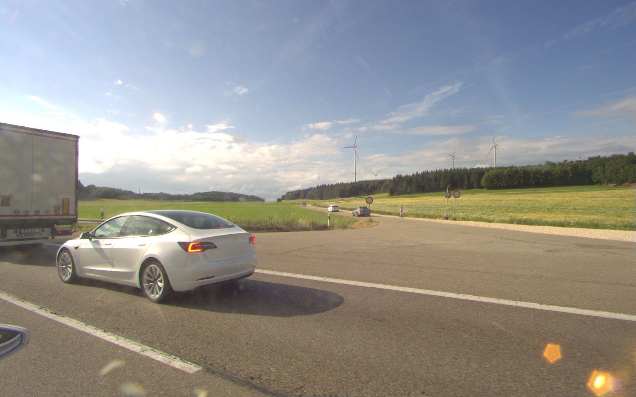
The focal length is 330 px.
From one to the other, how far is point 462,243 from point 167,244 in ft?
37.6

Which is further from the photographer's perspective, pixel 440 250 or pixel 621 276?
pixel 440 250

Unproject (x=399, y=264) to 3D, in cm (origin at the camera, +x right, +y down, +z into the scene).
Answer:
(215, 152, 856)

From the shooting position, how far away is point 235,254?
18.3ft

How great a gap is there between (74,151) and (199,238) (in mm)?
9656

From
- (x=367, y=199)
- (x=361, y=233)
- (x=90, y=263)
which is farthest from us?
(x=367, y=199)

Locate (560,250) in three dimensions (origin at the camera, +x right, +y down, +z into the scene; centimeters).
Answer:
(827, 152, 1113)

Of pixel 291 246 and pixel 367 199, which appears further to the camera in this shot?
pixel 367 199

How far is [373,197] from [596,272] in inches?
1024

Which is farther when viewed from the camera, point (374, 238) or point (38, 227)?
point (374, 238)

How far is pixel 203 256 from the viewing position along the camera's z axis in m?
5.03

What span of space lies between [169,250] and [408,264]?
5.98 m

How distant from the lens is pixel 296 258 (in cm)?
959

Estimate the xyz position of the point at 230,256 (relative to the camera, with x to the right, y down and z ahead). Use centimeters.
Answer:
(-145, 84, 538)

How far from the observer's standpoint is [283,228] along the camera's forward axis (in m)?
22.0

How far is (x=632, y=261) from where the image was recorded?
8.97 meters

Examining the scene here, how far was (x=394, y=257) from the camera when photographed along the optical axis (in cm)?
986

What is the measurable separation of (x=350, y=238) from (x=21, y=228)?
44.9 feet

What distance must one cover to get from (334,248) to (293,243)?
248 cm

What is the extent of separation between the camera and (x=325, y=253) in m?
10.6

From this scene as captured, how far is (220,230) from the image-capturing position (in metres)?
5.50

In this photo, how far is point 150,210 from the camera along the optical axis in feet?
18.9

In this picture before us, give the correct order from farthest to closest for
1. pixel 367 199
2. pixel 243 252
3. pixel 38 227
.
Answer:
pixel 367 199
pixel 38 227
pixel 243 252
